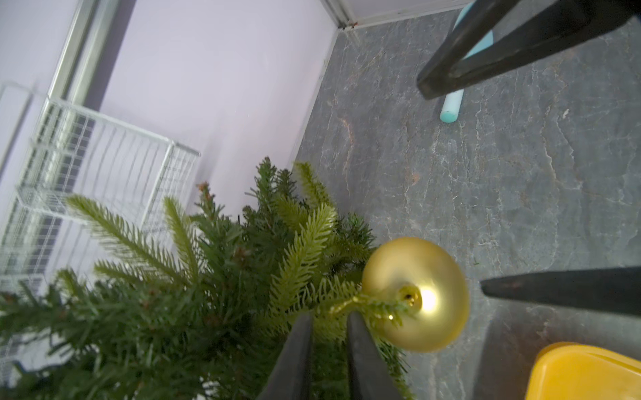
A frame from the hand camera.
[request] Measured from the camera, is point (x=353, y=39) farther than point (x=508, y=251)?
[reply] yes
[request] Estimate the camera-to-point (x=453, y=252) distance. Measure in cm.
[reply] 34.3
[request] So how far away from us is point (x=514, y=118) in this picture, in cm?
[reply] 32.9
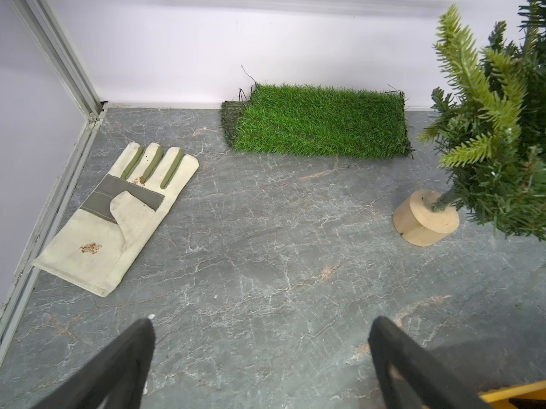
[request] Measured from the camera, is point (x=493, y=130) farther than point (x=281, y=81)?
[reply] no
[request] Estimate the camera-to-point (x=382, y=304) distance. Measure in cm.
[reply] 34.8
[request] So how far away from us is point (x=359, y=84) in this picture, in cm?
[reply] 56.5
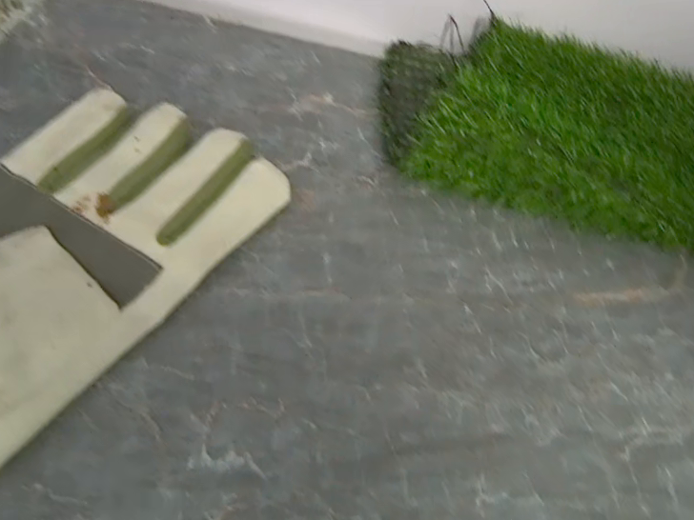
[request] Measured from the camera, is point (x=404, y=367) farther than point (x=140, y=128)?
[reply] no
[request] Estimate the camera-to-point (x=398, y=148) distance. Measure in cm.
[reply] 43.4
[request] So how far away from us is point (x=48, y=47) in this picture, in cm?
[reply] 48.6
